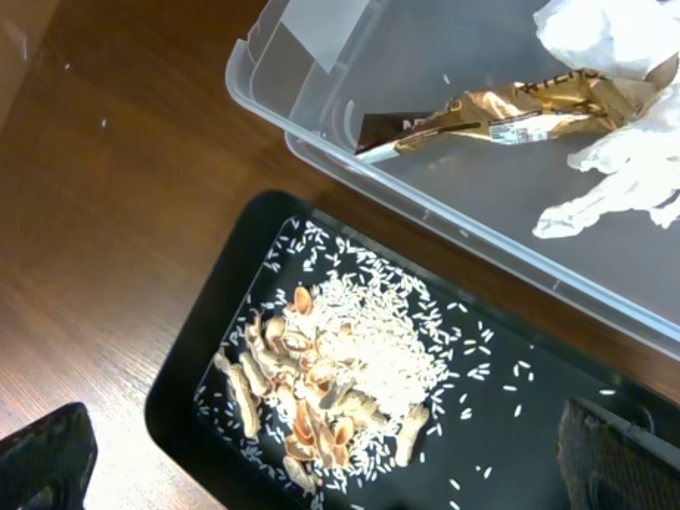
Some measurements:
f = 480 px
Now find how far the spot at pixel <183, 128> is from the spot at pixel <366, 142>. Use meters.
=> Roughly 0.173 meters.
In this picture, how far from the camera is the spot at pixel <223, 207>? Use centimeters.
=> Close to 36.0 centimeters.
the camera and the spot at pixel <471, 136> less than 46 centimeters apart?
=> Yes
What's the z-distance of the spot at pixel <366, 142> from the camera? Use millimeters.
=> Estimated at 287 millimeters.
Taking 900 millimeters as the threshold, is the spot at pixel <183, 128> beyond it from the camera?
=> No
